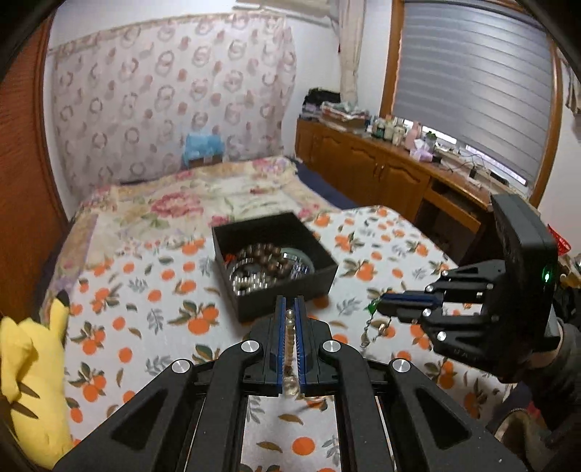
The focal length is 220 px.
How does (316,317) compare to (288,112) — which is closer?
(316,317)

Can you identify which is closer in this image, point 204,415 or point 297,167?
point 204,415

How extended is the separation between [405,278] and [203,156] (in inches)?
72.24

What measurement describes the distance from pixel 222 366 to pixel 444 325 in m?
0.161

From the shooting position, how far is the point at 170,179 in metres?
1.175

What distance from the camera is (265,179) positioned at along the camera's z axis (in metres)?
1.266

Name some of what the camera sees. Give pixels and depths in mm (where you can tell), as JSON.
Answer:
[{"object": "chain", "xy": [370, 320]}, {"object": "pearl necklace", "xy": [289, 329]}, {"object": "yellow plush toy", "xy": [33, 367]}, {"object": "wooden cabinet", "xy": [381, 171], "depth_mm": 1417}, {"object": "black open box", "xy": [320, 276], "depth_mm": 260}]

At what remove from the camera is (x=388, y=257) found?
373 mm

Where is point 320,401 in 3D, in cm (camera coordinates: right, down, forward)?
(3.1, 15.8, 18.8)

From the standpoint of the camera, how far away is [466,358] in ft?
0.352

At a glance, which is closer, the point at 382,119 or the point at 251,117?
the point at 382,119

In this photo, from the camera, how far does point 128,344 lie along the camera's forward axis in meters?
0.200

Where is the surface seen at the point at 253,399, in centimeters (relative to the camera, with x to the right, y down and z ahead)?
(-3.7, 15.3, 18.4)

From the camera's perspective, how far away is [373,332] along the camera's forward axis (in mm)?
257

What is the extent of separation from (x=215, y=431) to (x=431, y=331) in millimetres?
166

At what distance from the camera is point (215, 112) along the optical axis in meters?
1.670

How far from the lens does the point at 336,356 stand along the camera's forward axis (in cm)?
7.2

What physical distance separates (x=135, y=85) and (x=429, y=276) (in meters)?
2.178
